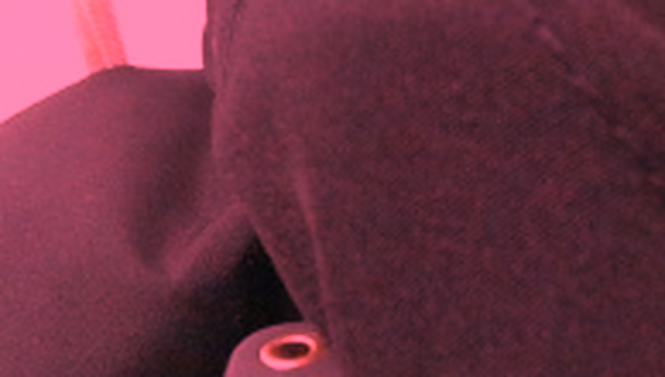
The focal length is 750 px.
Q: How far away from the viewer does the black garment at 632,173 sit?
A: 54 mm
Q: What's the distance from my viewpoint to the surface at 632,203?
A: 55 mm
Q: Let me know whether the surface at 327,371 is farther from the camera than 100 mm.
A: no
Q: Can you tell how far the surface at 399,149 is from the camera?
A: 62 mm
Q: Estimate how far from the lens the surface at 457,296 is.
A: 61 mm
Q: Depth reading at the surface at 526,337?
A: 59 mm
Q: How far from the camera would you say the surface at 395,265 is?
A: 64 mm
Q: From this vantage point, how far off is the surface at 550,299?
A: 58 mm
